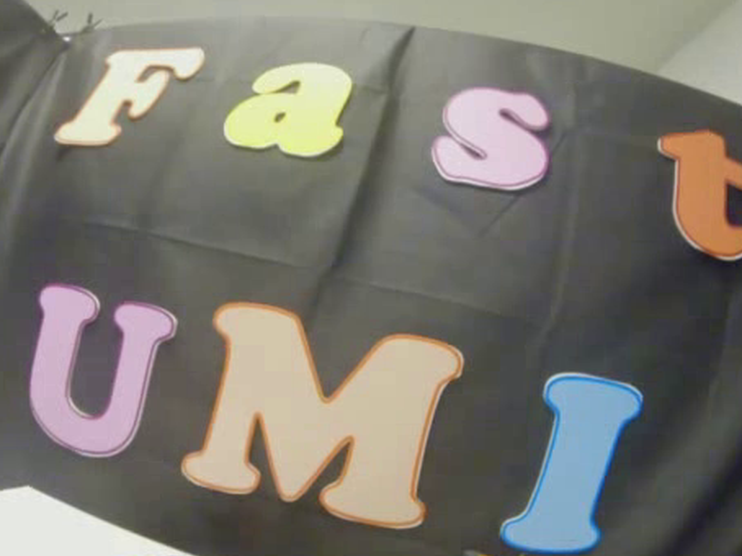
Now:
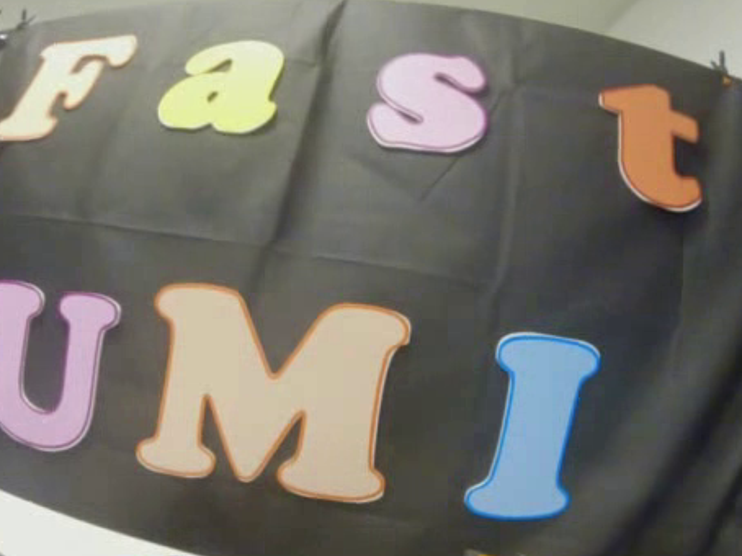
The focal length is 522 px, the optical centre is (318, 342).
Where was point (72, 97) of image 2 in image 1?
[137, 106]
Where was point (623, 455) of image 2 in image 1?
[656, 496]
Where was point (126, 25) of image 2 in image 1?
[194, 37]
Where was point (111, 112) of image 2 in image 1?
[176, 124]
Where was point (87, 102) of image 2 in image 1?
[152, 112]
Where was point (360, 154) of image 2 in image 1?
[423, 186]
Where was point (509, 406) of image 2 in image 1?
[551, 443]
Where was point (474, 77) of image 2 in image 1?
[538, 116]
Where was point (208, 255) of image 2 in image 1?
[268, 276]
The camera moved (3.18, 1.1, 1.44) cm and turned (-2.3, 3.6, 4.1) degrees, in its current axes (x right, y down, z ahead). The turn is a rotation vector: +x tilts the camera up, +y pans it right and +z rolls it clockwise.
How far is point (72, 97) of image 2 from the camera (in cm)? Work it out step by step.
Same point in image 1: (137, 106)
Lens distortion: too large to triangulate
Depth: about 85.2 cm
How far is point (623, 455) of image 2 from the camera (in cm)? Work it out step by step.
Same point in image 1: (656, 496)
Lens distortion: too large to triangulate
Depth: about 65.3 cm
